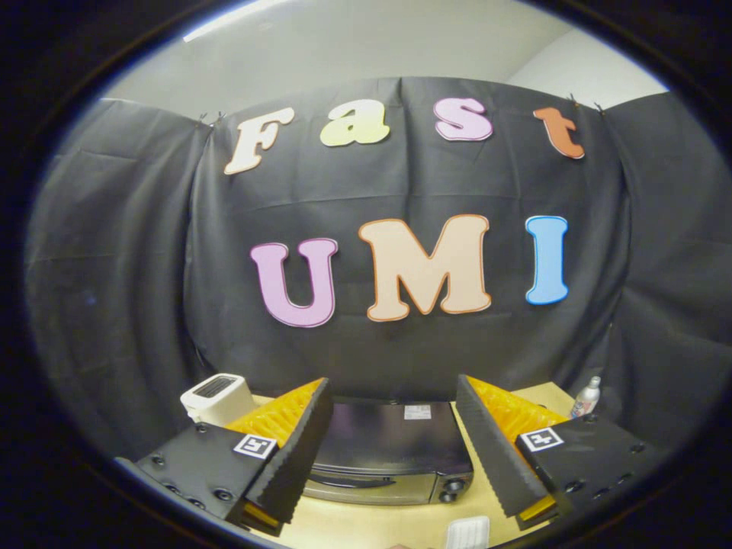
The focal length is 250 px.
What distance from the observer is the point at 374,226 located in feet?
2.23

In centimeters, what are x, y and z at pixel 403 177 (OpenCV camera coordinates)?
(10.2, -32.4, 66.8)

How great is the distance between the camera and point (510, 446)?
5.5 centimetres

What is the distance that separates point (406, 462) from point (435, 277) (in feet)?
1.73

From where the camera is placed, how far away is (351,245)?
0.70 meters

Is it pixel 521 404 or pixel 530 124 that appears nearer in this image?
pixel 521 404

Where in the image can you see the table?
[397,527]

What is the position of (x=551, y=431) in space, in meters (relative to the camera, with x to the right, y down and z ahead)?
(0.064, 0.064, 0.052)

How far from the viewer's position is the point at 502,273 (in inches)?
25.34

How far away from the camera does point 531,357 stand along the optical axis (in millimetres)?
646

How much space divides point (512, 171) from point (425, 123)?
328 mm

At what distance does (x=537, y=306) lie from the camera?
63.6 cm

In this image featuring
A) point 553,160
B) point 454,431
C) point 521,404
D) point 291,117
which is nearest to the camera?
point 521,404

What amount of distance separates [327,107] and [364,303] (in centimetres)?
80.2

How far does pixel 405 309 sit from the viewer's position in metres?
0.68

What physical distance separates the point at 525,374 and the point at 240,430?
34.66 inches

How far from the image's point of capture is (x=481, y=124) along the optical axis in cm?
62.8
